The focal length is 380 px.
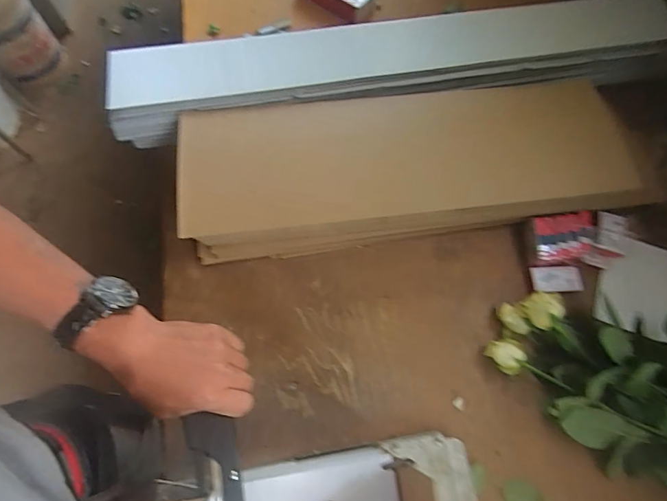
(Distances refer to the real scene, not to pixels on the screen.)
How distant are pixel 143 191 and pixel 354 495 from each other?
1.40 m

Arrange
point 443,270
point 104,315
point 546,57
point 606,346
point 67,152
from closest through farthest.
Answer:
point 104,315 → point 606,346 → point 443,270 → point 546,57 → point 67,152

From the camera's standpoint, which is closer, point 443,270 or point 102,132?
point 443,270

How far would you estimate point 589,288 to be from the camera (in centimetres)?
57.6

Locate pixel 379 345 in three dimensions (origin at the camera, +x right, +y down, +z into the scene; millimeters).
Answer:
(65, 134, 544)

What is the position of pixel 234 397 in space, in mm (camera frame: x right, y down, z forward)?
(-96, 143, 376)

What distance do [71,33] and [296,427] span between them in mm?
1867

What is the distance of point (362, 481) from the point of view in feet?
1.18

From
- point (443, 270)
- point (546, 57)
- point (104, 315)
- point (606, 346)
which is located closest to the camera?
point (104, 315)

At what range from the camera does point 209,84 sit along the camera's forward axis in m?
0.70

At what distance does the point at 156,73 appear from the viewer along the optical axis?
686 mm

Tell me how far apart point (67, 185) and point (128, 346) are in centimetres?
138.4

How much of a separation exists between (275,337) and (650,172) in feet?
2.29

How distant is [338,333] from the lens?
54.6 centimetres

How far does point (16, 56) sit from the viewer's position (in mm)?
1437

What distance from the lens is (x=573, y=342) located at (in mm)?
510

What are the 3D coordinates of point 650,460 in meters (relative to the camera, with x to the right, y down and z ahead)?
(0.410, 0.271, 0.488)

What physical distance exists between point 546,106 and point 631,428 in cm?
48.5

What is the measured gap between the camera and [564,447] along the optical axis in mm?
499

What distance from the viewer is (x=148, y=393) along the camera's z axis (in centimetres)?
34.9

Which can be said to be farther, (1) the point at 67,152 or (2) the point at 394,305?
(1) the point at 67,152

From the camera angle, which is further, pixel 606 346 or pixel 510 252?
pixel 510 252

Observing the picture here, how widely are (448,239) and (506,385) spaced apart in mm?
227
